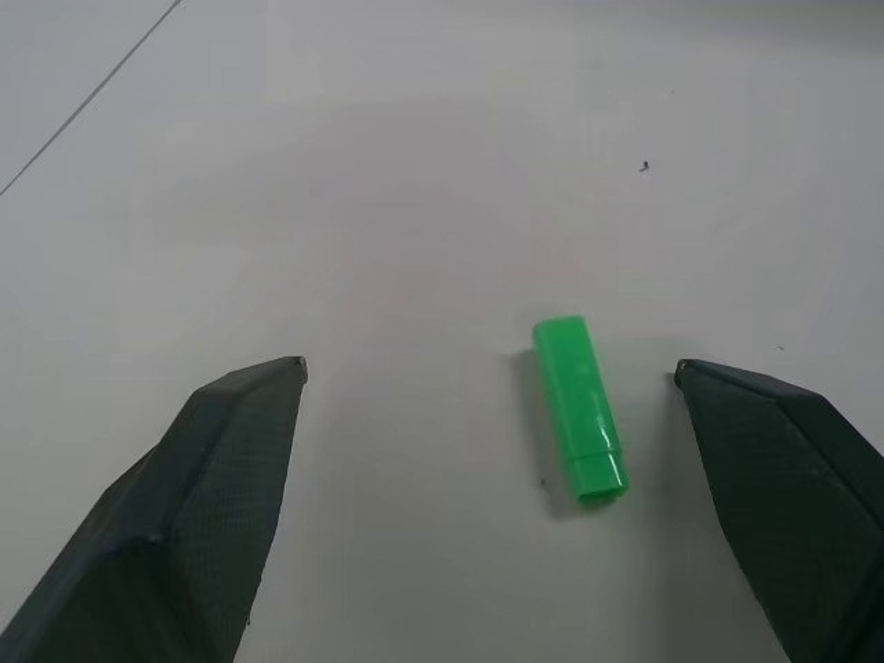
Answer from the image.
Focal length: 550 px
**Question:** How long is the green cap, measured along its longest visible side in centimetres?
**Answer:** 3.2 cm.

